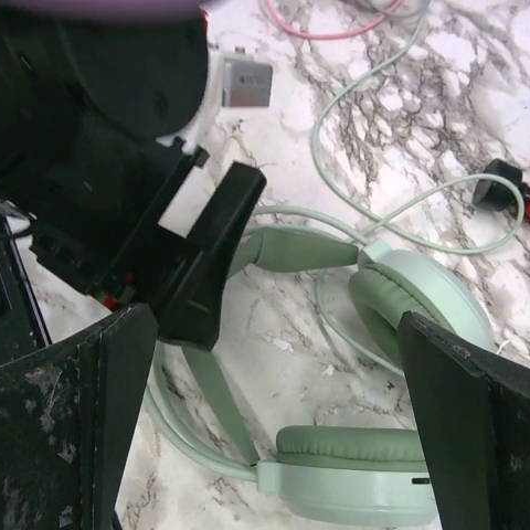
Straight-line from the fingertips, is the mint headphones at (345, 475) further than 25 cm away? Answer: Nope.
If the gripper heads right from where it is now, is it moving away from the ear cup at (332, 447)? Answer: Nope.
